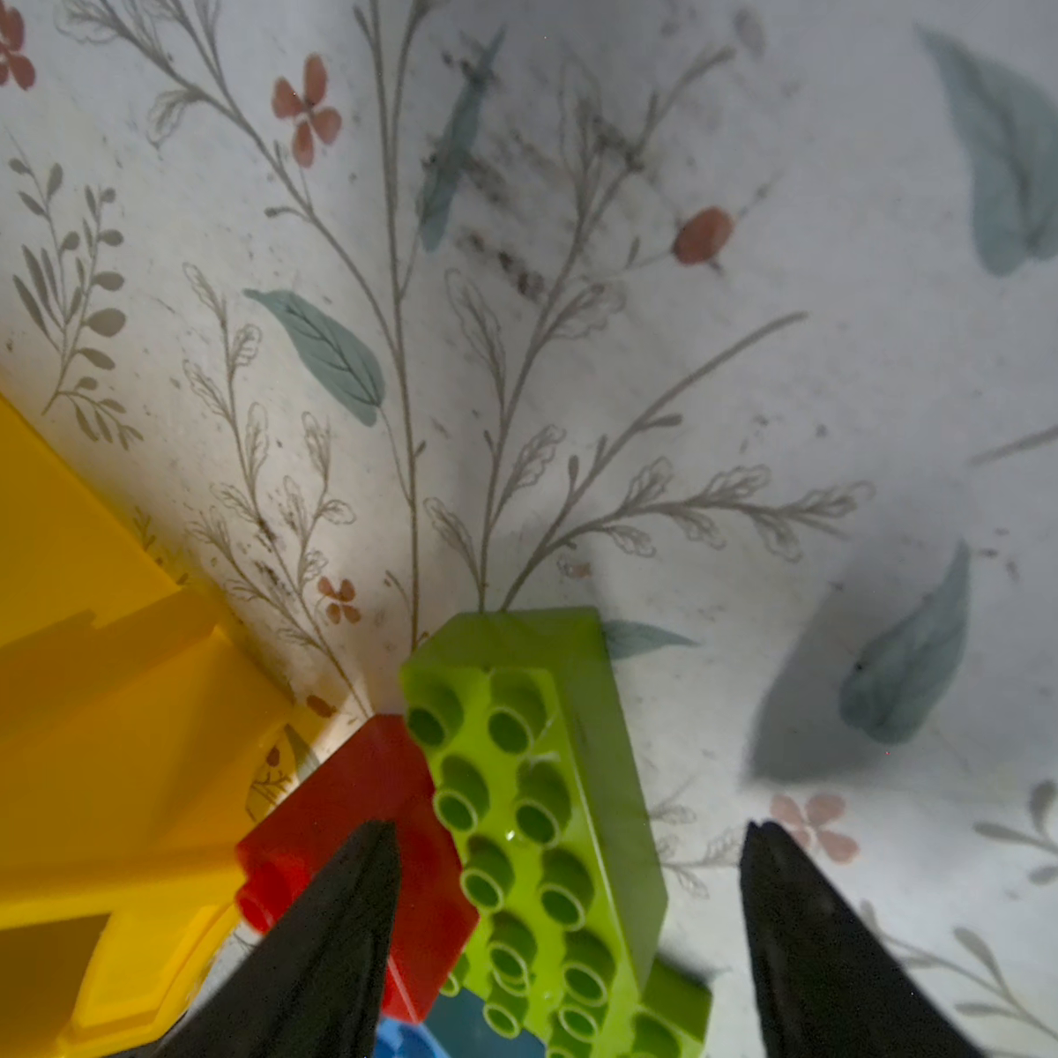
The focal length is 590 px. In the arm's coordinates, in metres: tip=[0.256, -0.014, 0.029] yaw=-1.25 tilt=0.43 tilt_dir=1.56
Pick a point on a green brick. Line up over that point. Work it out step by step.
Green brick: pixel (533, 778)
Going straight down, the gripper lands at: (586, 843)
Gap right in the image ≈ -0.009 m
Gap up in the image ≈ 0.010 m
Image right, in the arm's axes = (cos(yaw), sin(yaw)) = (cos(-1.25), sin(-1.25)) = (0.315, -0.949)
Image up, in the arm's axes = (-sin(yaw), cos(yaw)) = (0.949, 0.315)
Move = gap right · image right + gap up · image up = -0.009 · (0.315, -0.949) + 0.010 · (0.949, 0.315) = (0.007, 0.012) m
Goal = tip + move = (0.256, -0.014) + (0.007, 0.012) = (0.263, -0.002) m
Distance to move = √(0.007² + 0.012²) = 0.014 m
Already lined up (within 0.02 m)? 0.014 < 0.02, so yes
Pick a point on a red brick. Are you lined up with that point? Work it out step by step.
Red brick: pixel (350, 805)
Going straight down, the gripper lands at: (586, 843)
Gap right in the image ≈ -0.047 m
Gap up in the image ≈ -0.006 m, ignoring height (the point only appears above the landing spot because of the viewpoint)
Image right, in the arm's axes = (cos(yaw), sin(yaw)) = (cos(-1.25), sin(-1.25)) = (0.315, -0.949)
Image up, in the arm's axes = (-sin(yaw), cos(yaw)) = (0.949, 0.315)
Move = gap right · image right + gap up · image up = -0.047 · (0.315, -0.949) + (-0.006) · (0.949, 0.315) = (-0.020, 0.043) m
Goal = tip + move = (0.256, -0.014) + (-0.020, 0.043) = (0.236, 0.029) m
Distance to move = √((-0.020)² + 0.043²) = 0.047 m
Lined up (within 0.02 m)? 0.047 ≥ 0.02, so no
